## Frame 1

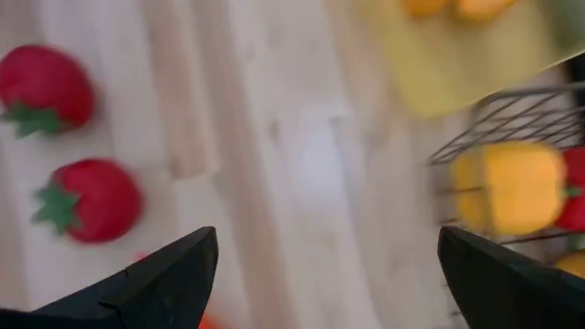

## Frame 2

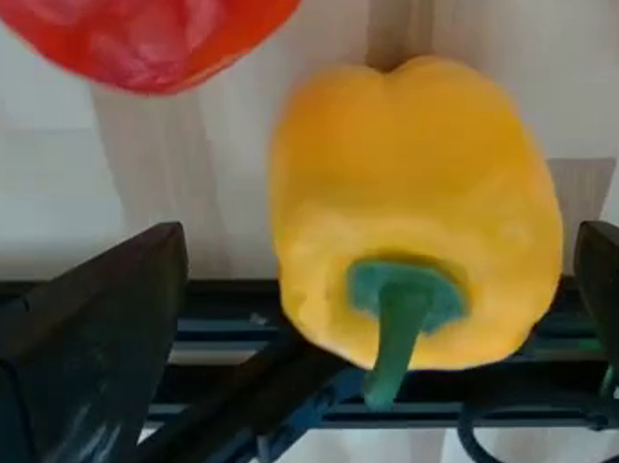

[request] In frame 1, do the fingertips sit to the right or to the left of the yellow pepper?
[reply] left
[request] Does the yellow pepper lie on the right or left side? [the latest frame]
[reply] right
